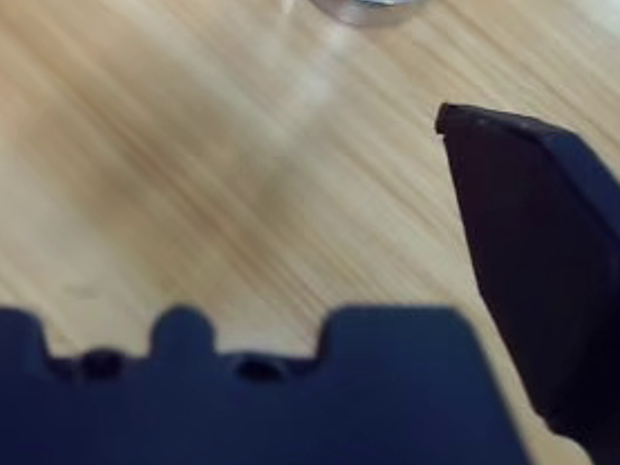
> Order point [330, 65] and point [596, 300] by distance to the camera: which is closest?
point [596, 300]
> How much distance separates the camera from point [180, 112]? [inches] A rough figure will do.
11 inches
> Can you tell if point [446, 231] is more than 20 inches away from the camera?
no
> What's the distance to point [21, 213] from the camera position? [inches] A rough figure will do.
10 inches
> How distant is point [596, 300] from point [180, 112]? [inches] A rough figure will do.
9 inches
